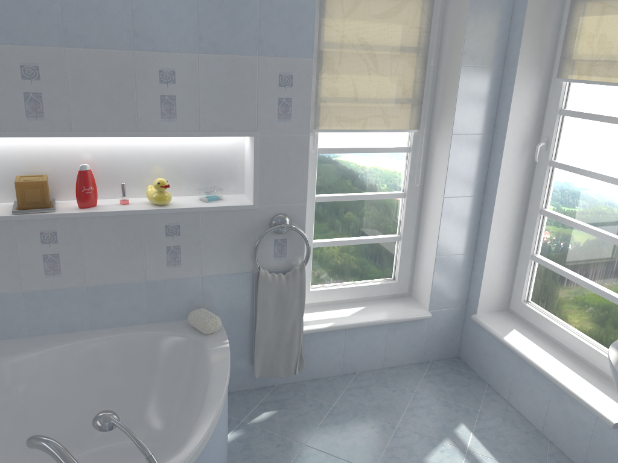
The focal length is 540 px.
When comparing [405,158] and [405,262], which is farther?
[405,262]

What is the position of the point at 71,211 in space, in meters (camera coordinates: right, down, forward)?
(-1.00, -0.08, 2.25)

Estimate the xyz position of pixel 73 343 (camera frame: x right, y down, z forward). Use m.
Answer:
(-1.02, 0.49, 2.33)

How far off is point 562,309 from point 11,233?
2.57 m

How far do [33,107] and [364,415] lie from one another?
79.5 inches

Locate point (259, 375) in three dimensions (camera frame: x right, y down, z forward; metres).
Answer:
(-0.25, 0.74, 2.73)

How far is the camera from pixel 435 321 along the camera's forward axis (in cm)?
307

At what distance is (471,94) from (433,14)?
1.46ft

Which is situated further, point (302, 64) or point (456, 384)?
point (456, 384)

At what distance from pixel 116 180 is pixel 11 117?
511 mm

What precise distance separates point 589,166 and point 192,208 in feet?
6.02

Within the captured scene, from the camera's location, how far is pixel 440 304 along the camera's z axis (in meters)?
3.04

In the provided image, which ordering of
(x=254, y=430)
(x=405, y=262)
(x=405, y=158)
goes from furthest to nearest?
1. (x=405, y=262)
2. (x=405, y=158)
3. (x=254, y=430)

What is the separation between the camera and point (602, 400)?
90.5 inches

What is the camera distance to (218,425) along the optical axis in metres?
2.01

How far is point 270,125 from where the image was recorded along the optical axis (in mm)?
2398

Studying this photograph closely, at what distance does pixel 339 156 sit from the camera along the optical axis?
2.78 meters

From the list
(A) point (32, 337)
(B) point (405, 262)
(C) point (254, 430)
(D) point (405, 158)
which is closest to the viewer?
(A) point (32, 337)

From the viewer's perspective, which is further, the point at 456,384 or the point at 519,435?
the point at 456,384

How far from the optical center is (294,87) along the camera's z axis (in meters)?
2.38

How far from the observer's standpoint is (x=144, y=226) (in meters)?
2.36

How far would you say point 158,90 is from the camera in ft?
7.22

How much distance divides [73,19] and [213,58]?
1.77ft
